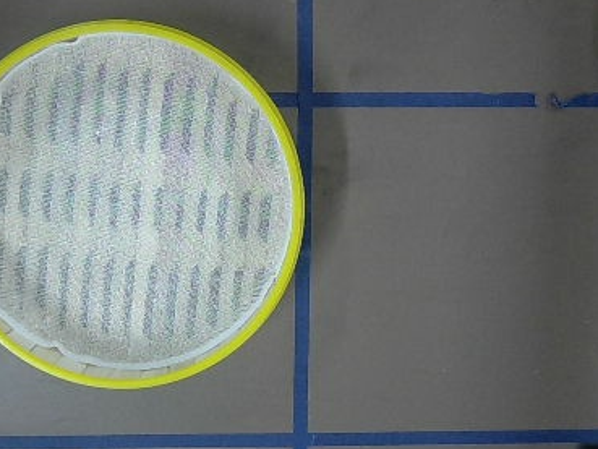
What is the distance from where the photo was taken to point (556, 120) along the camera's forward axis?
1.644 ft

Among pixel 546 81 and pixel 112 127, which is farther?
pixel 546 81

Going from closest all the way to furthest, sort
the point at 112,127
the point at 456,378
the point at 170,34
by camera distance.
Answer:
1. the point at 170,34
2. the point at 112,127
3. the point at 456,378

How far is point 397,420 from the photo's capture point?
54.0 cm

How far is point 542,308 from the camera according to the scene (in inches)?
20.78

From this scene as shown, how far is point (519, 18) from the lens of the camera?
48.7 centimetres

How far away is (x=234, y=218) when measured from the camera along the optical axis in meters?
0.48

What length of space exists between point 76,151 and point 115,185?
32 millimetres

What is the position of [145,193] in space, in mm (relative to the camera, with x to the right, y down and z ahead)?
(-98, -20, 476)

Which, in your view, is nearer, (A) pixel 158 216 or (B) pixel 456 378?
(A) pixel 158 216

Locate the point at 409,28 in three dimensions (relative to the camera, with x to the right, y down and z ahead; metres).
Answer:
(0.072, -0.128, 0.484)

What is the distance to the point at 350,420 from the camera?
0.54 meters

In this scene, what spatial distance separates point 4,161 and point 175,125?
10.9 cm

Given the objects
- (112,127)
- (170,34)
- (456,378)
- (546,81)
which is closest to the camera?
(170,34)

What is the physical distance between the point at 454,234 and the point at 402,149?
6.9 cm

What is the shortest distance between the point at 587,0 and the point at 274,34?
0.21 meters

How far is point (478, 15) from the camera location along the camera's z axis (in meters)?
0.48

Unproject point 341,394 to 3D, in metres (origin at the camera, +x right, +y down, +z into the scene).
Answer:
(0.030, 0.119, 0.534)

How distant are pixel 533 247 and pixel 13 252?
34.5 centimetres

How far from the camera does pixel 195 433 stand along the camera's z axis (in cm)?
53.5

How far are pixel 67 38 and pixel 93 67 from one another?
3.5 centimetres

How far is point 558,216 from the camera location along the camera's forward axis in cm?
51.5

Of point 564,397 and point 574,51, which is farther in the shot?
point 564,397
